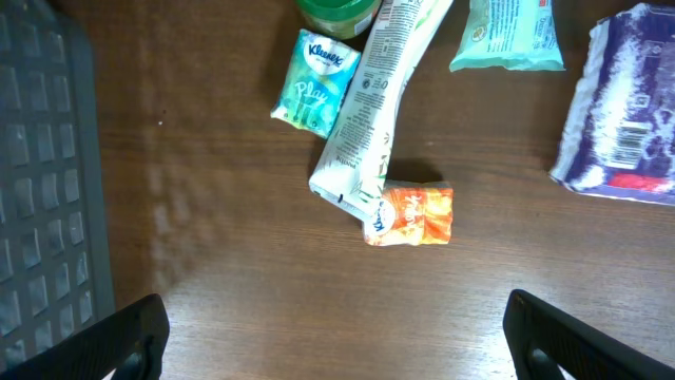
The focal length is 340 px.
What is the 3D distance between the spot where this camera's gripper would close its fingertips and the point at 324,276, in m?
0.246

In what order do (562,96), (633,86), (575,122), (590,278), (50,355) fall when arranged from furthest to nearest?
(590,278) → (562,96) → (575,122) → (633,86) → (50,355)

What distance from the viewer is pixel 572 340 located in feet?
0.224

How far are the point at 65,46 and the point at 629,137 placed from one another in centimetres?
43.8

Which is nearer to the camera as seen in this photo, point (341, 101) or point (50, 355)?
point (50, 355)

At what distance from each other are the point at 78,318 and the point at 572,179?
42.4 centimetres

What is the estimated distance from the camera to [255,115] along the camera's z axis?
0.311 metres

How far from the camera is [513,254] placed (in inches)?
12.54

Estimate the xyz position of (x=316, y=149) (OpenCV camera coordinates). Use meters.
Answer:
(-0.020, -0.038, 0.313)

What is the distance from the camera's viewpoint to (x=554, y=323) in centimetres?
7.4

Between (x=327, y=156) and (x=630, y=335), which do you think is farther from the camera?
(x=630, y=335)

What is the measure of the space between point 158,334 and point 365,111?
0.693ft

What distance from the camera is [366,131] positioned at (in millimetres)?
262

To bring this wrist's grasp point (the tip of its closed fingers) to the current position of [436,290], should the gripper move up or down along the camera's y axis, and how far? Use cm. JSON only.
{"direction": "down", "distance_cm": 6.3}

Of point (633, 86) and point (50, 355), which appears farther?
point (633, 86)

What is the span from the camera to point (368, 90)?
0.866ft

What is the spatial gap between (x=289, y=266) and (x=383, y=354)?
0.132 meters

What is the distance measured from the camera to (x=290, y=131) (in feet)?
1.023

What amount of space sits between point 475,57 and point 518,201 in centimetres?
13.5

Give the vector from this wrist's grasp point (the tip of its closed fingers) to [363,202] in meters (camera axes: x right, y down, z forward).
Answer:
(0.021, -0.025, 0.182)

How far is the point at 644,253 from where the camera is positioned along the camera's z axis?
0.310m

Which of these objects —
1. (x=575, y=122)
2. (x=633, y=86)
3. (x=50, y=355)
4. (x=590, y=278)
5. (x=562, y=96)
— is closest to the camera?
(x=50, y=355)

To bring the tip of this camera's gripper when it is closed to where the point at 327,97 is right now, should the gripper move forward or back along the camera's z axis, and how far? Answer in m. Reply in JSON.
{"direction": "forward", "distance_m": 0.177}

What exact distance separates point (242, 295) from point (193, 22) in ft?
0.852

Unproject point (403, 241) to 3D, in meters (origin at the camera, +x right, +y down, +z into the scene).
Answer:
(0.056, 0.044, 0.300)

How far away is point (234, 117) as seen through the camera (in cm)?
31.3

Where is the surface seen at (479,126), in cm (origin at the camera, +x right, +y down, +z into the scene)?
(12.3, -5.7, 29.9)
